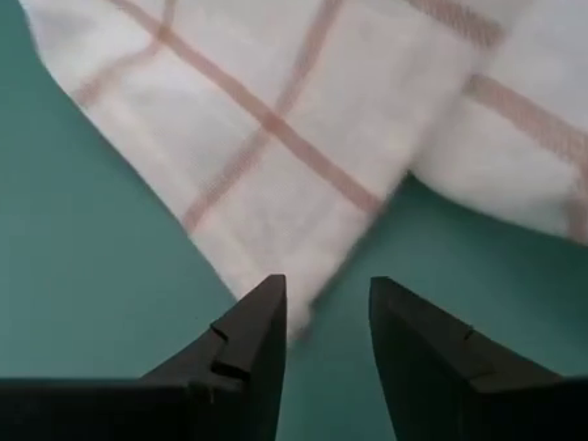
- depth of point column 567, row 279
- 14.2cm.
- For my depth test, please say which of point column 498, row 266 and point column 562, row 391 is the farther object.
- Point column 498, row 266.
- How far is point column 550, row 357 from where the picture was taken?
- 13.0cm.
